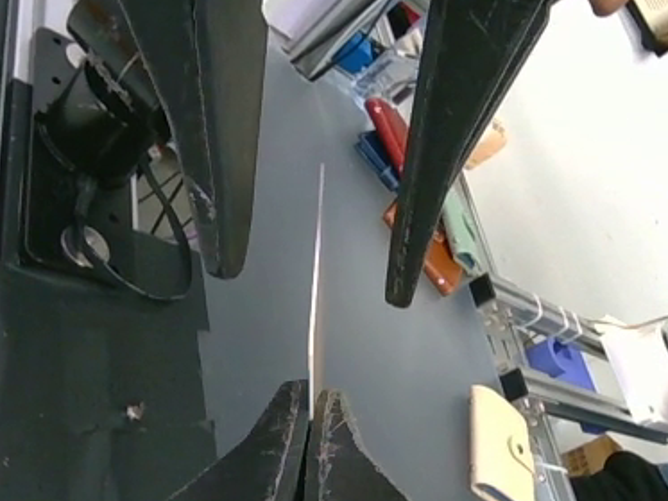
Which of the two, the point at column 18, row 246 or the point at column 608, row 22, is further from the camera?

point at column 608, row 22

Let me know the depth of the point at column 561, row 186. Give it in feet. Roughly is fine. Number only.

8

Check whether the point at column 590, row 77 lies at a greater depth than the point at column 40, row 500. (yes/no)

yes

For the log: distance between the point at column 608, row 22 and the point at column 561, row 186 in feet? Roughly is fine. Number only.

2

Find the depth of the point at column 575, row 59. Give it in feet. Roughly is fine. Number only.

9

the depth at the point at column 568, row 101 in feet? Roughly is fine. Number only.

8

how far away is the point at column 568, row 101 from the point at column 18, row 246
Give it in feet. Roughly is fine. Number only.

8

